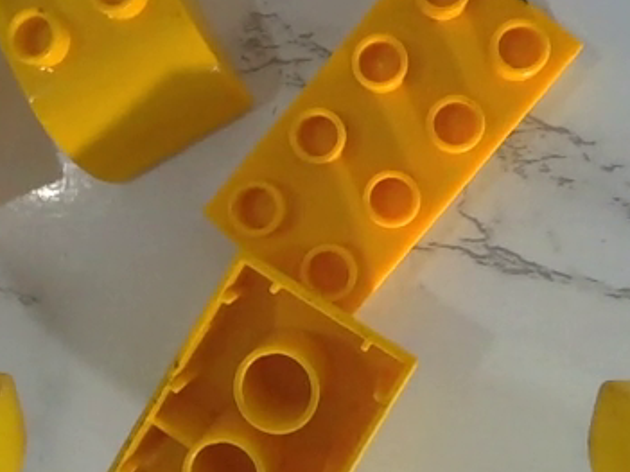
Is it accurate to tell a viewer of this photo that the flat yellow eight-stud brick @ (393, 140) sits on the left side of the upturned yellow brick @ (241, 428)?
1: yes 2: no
2
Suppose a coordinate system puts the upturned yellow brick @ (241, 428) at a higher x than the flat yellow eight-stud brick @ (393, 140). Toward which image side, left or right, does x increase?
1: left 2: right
1
